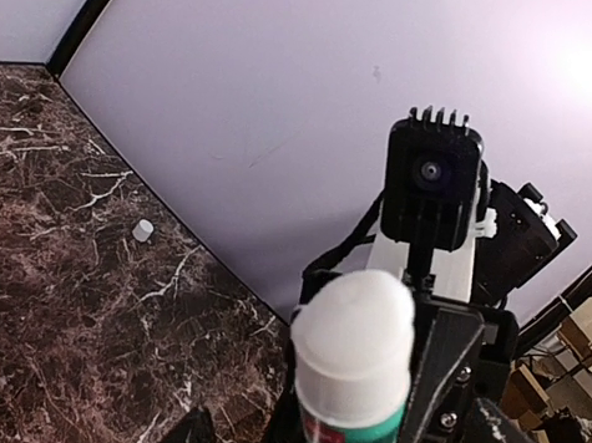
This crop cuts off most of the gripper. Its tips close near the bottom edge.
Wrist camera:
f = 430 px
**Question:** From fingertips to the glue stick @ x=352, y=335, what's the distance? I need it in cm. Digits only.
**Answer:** 3.9

